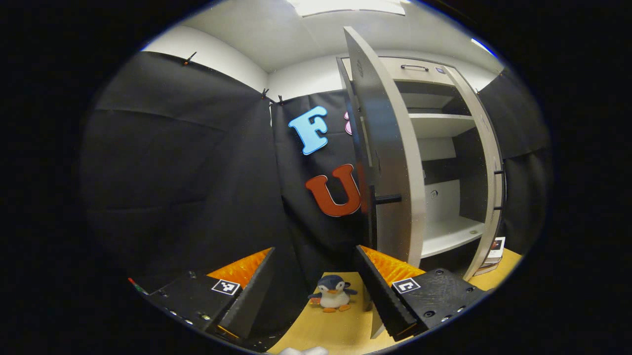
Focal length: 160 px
Q1. How far away from the viewer does the surface at 296,75 sit?
A. 753 mm
B. 417 mm
C. 1359 mm
D. 2455 mm
A1. C

Q2. How far back from the surface at 404,197 is the surface at 410,89 along the optical axis?
A. 246 mm
B. 465 mm
C. 130 mm
A2. A

Q3. How far off is the surface at 393,119 from whoever took this picture?
A. 93 mm
B. 141 mm
C. 212 mm
A3. B

